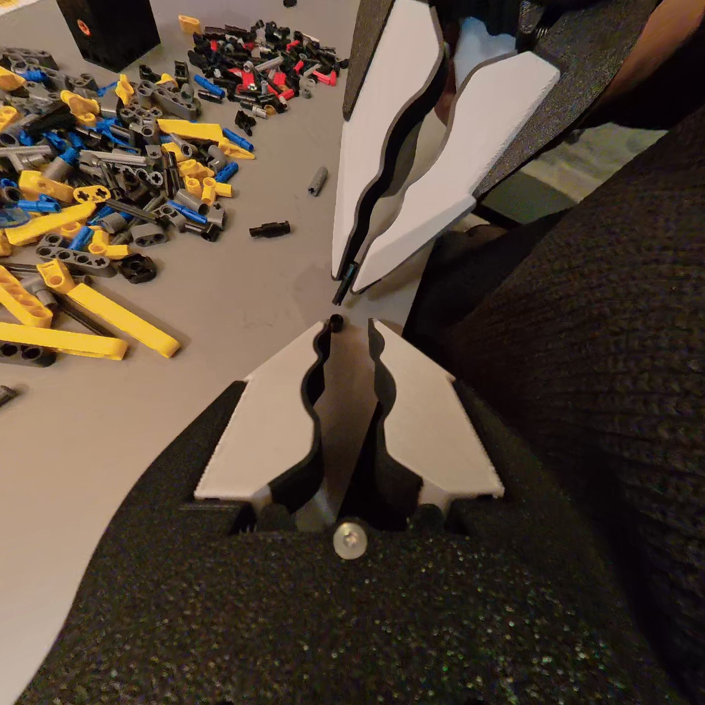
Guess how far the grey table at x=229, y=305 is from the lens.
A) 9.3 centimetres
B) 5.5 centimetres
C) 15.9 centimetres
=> C) 15.9 centimetres
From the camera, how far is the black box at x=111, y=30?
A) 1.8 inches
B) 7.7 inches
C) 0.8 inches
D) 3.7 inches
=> B) 7.7 inches
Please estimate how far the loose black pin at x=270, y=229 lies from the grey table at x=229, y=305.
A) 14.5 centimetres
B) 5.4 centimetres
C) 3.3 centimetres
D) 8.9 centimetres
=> B) 5.4 centimetres
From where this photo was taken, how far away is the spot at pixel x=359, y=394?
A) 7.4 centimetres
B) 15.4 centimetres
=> B) 15.4 centimetres
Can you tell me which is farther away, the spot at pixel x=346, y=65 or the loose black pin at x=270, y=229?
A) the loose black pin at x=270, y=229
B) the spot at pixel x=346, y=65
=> B) the spot at pixel x=346, y=65
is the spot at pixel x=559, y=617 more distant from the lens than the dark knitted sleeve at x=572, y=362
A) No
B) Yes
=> A) No
